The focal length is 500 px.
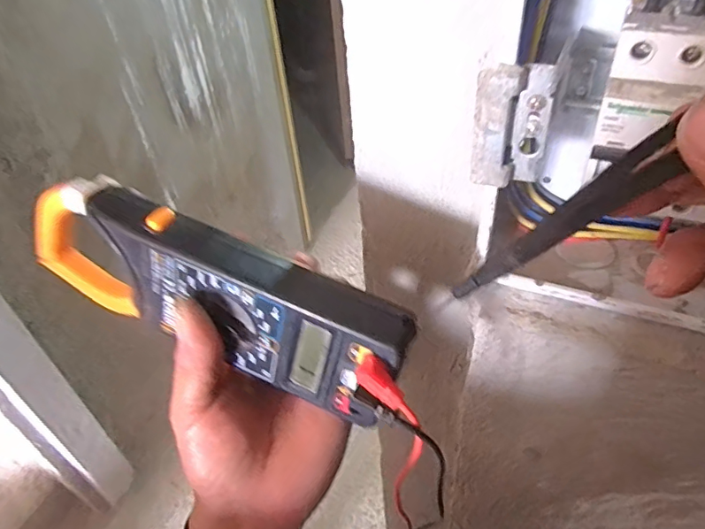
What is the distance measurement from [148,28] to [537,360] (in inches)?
56.61

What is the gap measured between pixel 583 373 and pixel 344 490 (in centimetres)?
151.3

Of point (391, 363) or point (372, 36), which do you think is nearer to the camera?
point (391, 363)

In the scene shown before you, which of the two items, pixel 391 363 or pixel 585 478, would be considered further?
pixel 585 478

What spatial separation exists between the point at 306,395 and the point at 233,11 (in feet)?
5.682

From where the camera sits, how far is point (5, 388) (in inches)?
48.08

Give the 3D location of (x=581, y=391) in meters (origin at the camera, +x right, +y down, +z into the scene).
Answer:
(0.137, 0.076, 0.297)

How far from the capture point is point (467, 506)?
1.497 feet

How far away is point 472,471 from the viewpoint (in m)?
0.414

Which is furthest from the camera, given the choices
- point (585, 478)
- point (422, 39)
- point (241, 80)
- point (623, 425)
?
point (241, 80)

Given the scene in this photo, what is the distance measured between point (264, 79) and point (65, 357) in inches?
47.62

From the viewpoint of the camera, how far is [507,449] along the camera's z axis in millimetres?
374

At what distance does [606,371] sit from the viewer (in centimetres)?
27.9

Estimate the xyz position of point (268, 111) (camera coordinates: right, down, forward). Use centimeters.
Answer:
(-34.4, -63.0, 202.8)

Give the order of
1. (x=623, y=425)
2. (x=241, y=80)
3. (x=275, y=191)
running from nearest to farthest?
(x=623, y=425) → (x=241, y=80) → (x=275, y=191)

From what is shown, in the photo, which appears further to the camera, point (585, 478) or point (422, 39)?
point (585, 478)

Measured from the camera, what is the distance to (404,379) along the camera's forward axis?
43.9 centimetres

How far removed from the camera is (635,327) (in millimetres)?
266

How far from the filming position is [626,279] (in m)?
0.283

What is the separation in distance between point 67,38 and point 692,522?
1397 millimetres

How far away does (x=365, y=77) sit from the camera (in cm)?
27.0

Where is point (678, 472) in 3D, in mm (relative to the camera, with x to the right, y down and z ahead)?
(201, 128, 307)

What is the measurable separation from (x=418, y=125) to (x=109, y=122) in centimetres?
129.8
